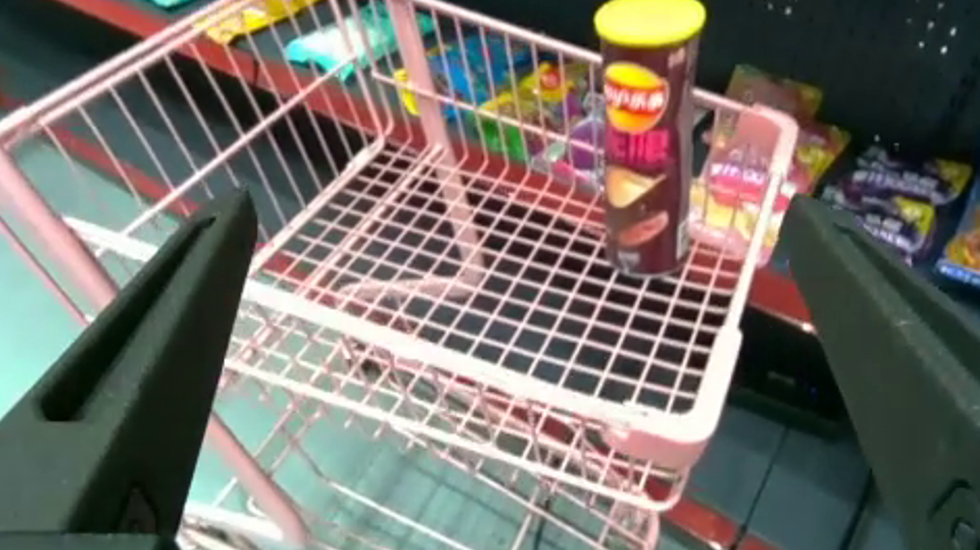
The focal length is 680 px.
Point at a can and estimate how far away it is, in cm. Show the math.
Position in the image: (650, 19)
Edge pixels: (605, 133), (692, 133)
Size in pixels = 692 - 605 = 87 px
Real size ≈ 5.9 cm
Depth = focal length * real size / size in pixels = 680 * 5.9 / 87 = 46.1 cm
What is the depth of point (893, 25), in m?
0.742
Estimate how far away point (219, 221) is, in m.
0.113
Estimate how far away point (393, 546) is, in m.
0.954
